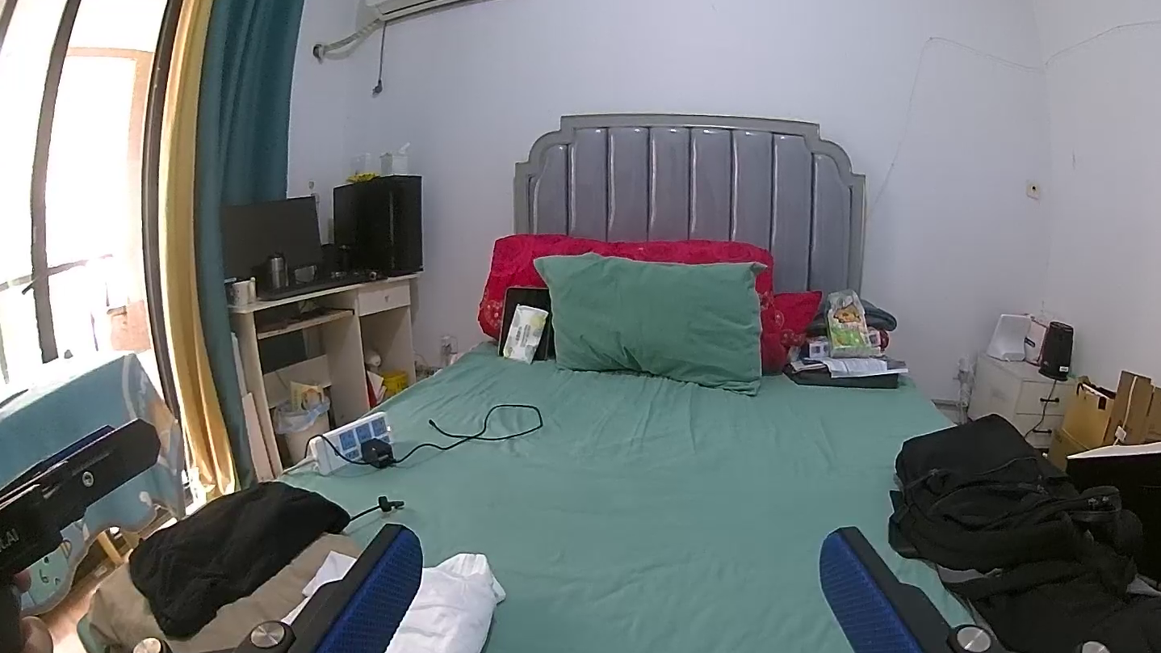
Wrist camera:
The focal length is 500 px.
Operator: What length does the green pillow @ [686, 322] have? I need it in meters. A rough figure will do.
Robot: Approx. 0.62 m
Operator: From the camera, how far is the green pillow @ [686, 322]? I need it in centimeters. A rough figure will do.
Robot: Approx. 135 cm
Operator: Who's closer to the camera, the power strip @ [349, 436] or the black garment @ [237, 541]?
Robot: The black garment
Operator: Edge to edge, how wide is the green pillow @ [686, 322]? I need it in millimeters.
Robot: Approx. 317 mm
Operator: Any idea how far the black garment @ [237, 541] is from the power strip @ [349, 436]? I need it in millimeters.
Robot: Approx. 409 mm
